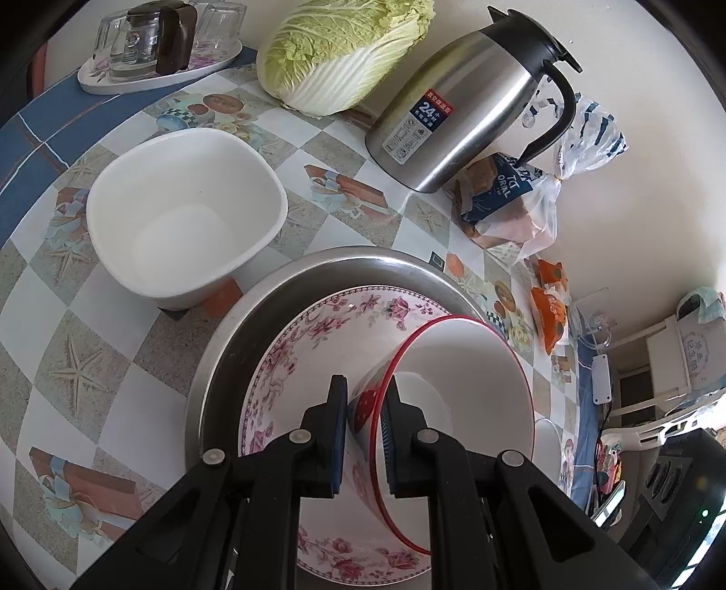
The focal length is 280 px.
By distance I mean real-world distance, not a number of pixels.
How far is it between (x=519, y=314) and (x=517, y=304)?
0.02 m

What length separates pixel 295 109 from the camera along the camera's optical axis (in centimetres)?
26.7

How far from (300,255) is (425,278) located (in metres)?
0.10

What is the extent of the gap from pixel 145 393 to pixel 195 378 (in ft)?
0.23

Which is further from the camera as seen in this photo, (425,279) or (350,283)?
(425,279)

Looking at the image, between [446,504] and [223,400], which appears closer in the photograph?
[446,504]

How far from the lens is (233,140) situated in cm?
13.8

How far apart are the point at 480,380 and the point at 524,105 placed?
0.30 m

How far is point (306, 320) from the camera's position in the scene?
0.13 m

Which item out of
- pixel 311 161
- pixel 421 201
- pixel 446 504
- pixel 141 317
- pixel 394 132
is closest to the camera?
pixel 446 504

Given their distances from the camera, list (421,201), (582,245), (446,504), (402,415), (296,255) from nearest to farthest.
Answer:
1. (446,504)
2. (402,415)
3. (296,255)
4. (421,201)
5. (582,245)

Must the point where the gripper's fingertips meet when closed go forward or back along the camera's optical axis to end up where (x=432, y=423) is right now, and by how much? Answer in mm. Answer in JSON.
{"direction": "forward", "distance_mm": 29}

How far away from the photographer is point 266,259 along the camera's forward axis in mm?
193

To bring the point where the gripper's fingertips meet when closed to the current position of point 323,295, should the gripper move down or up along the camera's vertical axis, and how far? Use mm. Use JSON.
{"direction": "up", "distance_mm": 43}

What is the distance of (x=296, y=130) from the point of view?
10.07 inches

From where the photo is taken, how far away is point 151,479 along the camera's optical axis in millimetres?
105

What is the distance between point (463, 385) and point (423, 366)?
31 mm

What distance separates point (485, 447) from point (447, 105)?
30.3cm

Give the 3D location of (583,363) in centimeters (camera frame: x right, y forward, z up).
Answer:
(48.5, 45.9, -11.3)

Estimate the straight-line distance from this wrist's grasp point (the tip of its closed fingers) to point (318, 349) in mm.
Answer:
34

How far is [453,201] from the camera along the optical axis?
36.5cm

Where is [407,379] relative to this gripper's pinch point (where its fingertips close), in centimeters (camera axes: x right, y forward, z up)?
(2.6, 2.2, -0.3)

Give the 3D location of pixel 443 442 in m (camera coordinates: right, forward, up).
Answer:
(0.024, 0.075, -0.039)

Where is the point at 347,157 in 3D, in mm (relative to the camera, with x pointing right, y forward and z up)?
(-16, 281, 175)

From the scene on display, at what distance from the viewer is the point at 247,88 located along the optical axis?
24.3 cm

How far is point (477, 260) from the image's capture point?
0.33 meters

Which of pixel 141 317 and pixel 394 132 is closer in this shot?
pixel 141 317
